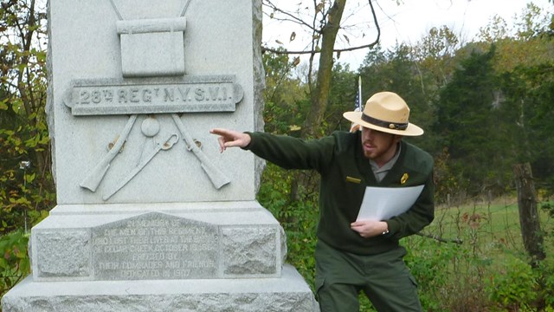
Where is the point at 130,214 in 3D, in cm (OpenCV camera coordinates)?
(-90, 36, 447)

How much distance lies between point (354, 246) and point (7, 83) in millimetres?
5156

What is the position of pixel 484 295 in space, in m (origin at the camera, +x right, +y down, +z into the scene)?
(1.95, 1.32, 6.87)

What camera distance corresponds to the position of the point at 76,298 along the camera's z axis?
13.8ft

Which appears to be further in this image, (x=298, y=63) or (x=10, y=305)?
(x=298, y=63)

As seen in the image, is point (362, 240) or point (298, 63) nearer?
point (362, 240)

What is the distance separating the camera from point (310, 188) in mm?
7695

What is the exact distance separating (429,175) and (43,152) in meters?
5.79

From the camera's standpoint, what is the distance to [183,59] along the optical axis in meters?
4.50

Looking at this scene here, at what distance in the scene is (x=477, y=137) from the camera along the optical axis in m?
25.5

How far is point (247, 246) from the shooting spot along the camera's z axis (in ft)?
14.5

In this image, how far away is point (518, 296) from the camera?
6.72 meters

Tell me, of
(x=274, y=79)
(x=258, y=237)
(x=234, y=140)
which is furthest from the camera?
(x=274, y=79)

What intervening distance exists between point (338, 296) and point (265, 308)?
24.3 inches

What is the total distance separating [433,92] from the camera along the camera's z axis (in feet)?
102

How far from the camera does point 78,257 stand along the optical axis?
440cm

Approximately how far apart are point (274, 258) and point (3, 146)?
4.59 m

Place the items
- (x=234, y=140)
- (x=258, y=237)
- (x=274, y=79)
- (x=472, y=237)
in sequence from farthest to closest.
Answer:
(x=274, y=79), (x=472, y=237), (x=258, y=237), (x=234, y=140)

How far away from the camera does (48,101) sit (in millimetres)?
4652

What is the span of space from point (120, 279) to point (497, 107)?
25.9 metres

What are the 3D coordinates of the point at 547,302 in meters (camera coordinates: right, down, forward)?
(2.50, 1.36, 6.73)

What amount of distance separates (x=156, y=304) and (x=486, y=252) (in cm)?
450

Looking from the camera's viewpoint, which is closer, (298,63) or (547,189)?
(298,63)
